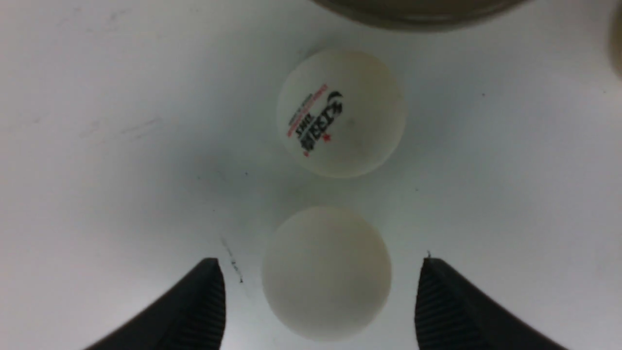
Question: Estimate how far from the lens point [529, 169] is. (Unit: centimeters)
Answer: 17.1 centimeters, roughly.

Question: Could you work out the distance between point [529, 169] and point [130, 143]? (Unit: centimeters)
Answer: Somewhere around 14.8 centimeters.

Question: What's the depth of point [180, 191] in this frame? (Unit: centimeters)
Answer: Looks like 15.4 centimeters.

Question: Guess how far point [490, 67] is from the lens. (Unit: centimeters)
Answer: Somewhere near 17.0 centimeters.

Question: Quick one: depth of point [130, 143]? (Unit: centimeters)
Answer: About 15.2 centimeters.

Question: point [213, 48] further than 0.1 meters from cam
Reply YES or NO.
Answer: YES.

